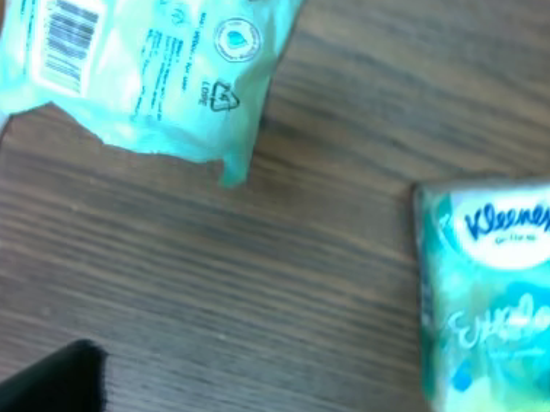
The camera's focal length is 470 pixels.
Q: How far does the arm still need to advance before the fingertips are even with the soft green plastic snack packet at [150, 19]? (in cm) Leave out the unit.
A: 6.6
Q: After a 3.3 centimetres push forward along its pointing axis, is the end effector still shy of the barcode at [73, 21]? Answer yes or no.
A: yes
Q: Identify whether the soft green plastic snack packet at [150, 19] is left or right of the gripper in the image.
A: left
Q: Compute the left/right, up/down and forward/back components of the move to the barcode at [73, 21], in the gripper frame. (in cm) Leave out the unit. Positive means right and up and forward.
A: (-7.5, 6.1, 6.5)
